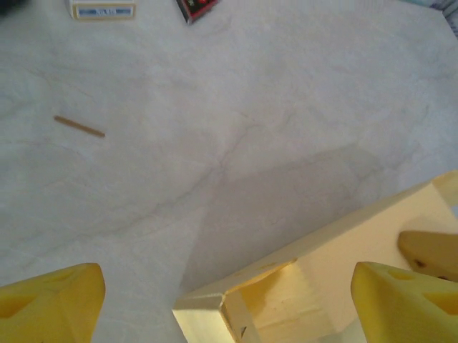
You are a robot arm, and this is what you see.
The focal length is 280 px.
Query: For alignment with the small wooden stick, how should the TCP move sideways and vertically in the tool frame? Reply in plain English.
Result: 133 mm to the left and 14 mm up to line up with the small wooden stick.
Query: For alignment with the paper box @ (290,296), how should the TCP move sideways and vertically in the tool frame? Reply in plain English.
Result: 32 mm to the right and 46 mm down to line up with the paper box @ (290,296).
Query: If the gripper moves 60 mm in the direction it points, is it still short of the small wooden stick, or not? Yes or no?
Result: yes
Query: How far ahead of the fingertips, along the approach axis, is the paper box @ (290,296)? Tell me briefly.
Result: Roughly 31 mm ahead of the tips.
